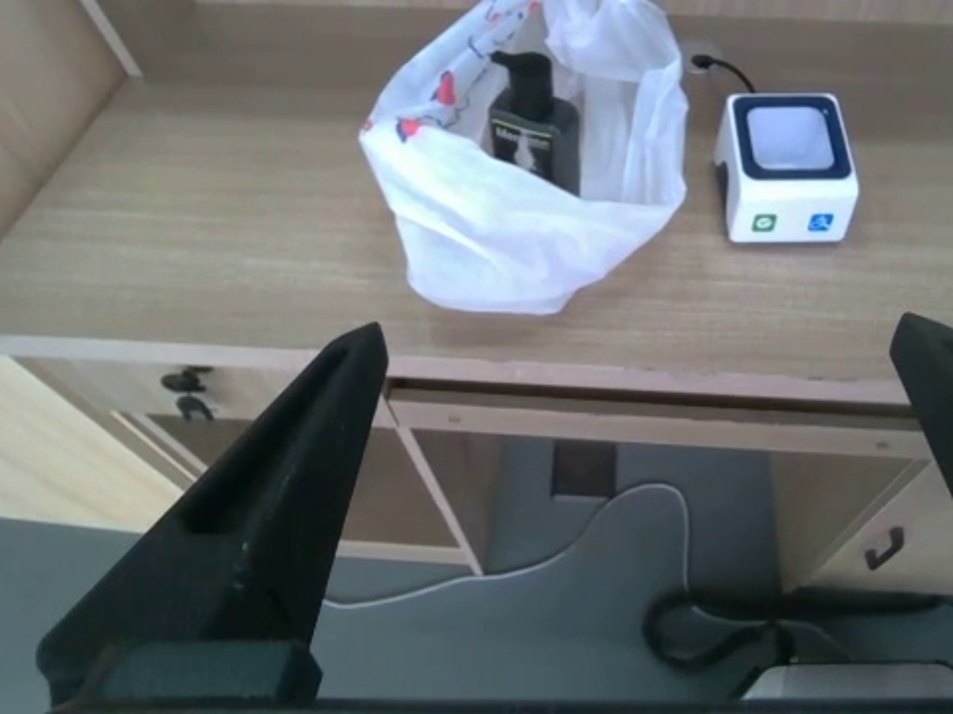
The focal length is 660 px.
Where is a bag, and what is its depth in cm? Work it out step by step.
Position in the image: (511, 240)
Opposite edges: (366, 156), (681, 156)
Size in the image = 681 - 366 = 315 px
True size ~ 23.8 cm
Distance = focal length * true size / size in the image = 660 * 23.8 / 315 = 49.9 cm
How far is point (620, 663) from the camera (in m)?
1.03
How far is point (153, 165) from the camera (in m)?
0.60
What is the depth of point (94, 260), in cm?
54.1
